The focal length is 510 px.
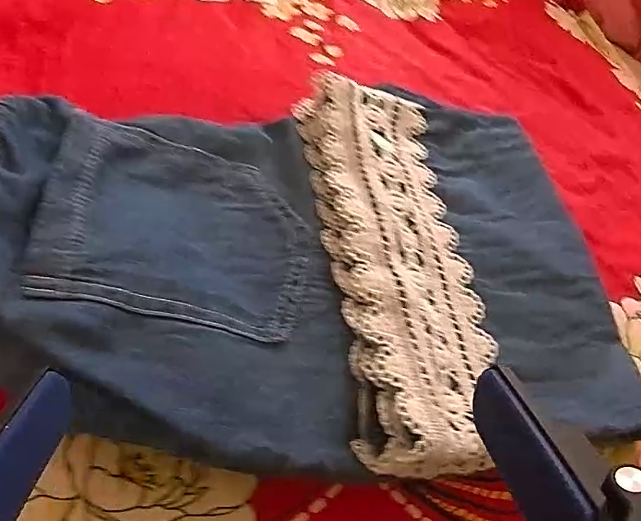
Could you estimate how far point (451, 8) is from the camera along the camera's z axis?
1.607 feet

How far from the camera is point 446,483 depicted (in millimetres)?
189

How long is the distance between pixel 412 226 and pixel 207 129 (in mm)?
112

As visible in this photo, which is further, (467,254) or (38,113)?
(467,254)

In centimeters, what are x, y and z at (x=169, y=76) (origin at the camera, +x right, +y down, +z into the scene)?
(-9.3, -11.5, 29.1)

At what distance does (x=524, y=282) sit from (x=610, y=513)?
185mm

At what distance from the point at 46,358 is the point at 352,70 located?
0.965 ft

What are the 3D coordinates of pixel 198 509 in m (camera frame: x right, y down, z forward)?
(-0.041, 0.089, 0.160)

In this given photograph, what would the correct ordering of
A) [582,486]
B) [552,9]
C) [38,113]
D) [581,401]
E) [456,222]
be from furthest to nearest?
[552,9] > [456,222] > [581,401] > [38,113] > [582,486]

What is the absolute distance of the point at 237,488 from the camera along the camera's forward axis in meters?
0.168

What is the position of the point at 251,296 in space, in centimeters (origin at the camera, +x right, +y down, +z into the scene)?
(-2.7, 1.4, 19.7)

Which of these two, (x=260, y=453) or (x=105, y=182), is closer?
(x=260, y=453)

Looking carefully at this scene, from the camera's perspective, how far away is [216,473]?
16.8 cm

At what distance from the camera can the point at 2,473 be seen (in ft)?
0.234

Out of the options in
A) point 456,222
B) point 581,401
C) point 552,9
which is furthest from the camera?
point 552,9

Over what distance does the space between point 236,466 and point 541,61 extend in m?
0.509

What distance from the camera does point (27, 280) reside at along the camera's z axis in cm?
14.3

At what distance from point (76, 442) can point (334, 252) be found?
130 millimetres

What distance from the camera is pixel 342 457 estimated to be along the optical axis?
0.556 feet

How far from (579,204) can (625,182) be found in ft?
0.307

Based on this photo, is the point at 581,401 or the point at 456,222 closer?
the point at 581,401

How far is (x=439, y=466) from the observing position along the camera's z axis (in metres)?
0.165

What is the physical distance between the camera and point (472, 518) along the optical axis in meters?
0.185
